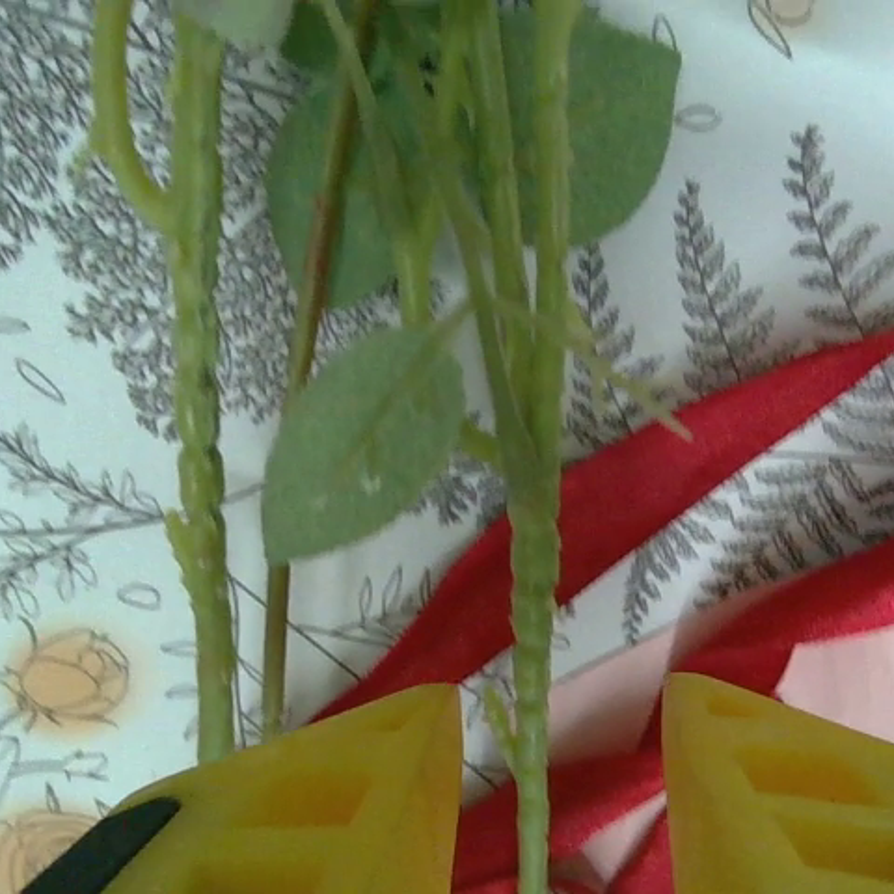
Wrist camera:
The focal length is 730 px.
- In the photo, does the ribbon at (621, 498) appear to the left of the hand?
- no
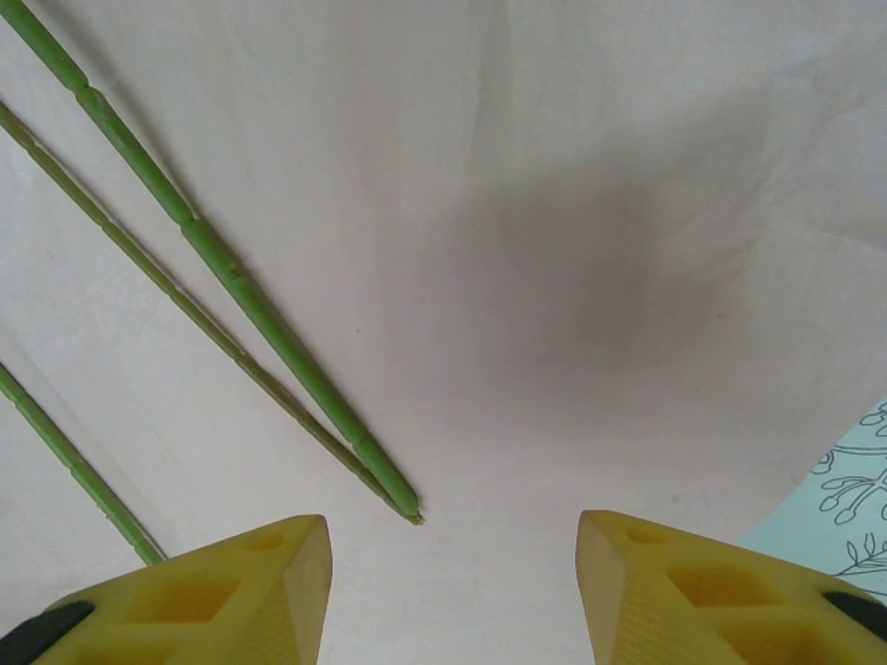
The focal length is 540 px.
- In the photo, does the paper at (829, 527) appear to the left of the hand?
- no
